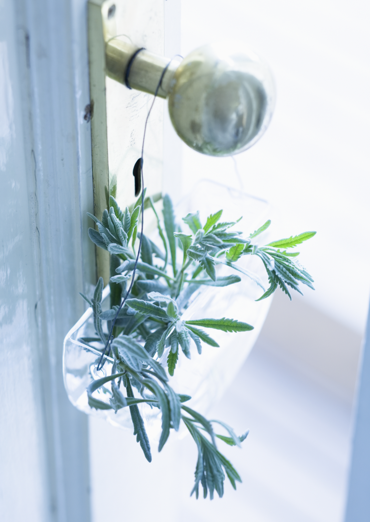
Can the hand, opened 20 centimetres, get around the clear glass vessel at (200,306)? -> Yes.
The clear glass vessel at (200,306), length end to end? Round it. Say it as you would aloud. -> Fourteen centimetres.
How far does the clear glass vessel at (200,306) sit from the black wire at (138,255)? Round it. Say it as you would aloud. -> Five centimetres.
